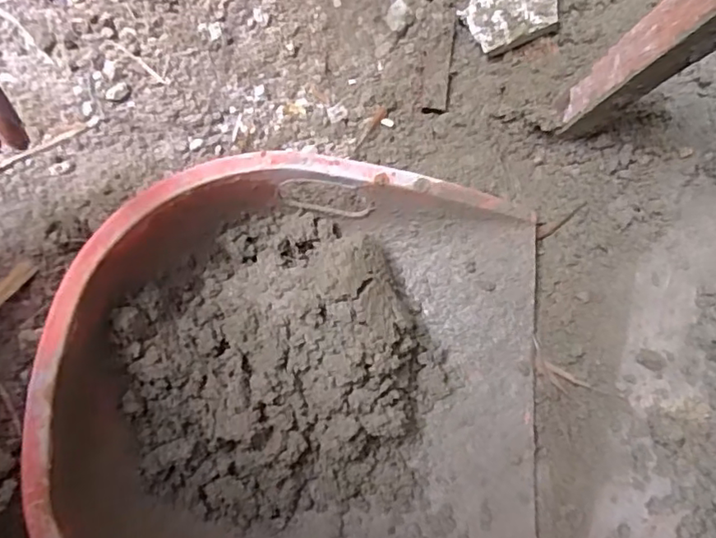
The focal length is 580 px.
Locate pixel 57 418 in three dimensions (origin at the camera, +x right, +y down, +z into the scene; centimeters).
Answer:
(-22.0, 11.2, 49.1)

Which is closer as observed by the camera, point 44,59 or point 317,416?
point 317,416

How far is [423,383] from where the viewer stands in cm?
57.5

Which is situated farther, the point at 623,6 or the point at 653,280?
the point at 623,6

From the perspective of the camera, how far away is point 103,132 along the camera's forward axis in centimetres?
70.9

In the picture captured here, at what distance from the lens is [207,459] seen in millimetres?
568

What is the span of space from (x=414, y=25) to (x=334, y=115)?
143 mm

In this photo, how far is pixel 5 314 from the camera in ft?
2.156

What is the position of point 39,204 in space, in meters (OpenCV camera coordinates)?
(-0.332, -0.071, 0.691)

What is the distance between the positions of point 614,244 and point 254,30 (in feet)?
1.599

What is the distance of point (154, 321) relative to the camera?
56.3cm

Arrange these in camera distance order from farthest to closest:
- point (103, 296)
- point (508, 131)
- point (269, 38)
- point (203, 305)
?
1. point (269, 38)
2. point (508, 131)
3. point (203, 305)
4. point (103, 296)

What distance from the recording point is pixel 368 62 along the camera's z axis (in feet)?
2.237

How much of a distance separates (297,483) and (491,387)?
0.673ft

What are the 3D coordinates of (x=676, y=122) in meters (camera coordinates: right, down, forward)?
(0.352, -0.162, 0.578)

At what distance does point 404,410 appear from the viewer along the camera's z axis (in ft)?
1.803

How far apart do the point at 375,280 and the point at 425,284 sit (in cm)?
7.3

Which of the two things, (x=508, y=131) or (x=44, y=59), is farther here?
(x=44, y=59)

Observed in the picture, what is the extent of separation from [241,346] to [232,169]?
6.53 inches

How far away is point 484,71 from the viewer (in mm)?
661

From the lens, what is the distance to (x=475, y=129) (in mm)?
637

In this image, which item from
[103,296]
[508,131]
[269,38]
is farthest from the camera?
[269,38]

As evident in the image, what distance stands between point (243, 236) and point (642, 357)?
41.3cm
